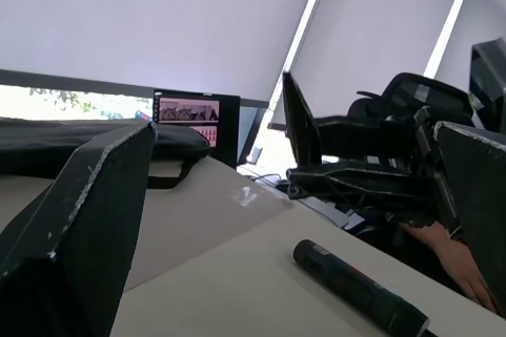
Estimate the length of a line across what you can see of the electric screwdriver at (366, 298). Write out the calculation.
Physical size ≈ 3.7 cm
Edges: (358, 310), (377, 284)
Size in pixels = sqrt((377 - 358)^2 + (310 - 284)^2) = 32 px
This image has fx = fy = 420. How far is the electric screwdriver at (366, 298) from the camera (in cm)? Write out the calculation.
Distance from the camera = focal length * physical size / size in pixels = 420 * 3.7 / 32 = 48.6 cm
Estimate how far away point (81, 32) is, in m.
0.83
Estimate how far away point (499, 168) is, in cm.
7.8
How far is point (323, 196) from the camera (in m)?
0.21
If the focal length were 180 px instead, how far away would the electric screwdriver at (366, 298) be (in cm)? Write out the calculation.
Distance from the camera = focal length * physical size / size in pixels = 180 * 3.7 / 32 = 20.8 cm
